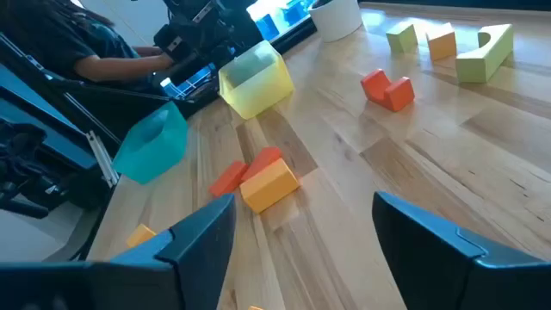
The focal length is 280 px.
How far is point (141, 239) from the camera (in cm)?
37.1
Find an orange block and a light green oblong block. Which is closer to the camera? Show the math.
Orange block: pixel (274, 183), depth ≈ 31.3 cm
Light green oblong block: pixel (479, 61), depth ≈ 28.0 cm
Depths: 28.0 < 31.3
Closer to the camera: light green oblong block
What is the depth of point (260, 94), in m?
0.499
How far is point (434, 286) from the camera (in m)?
0.071
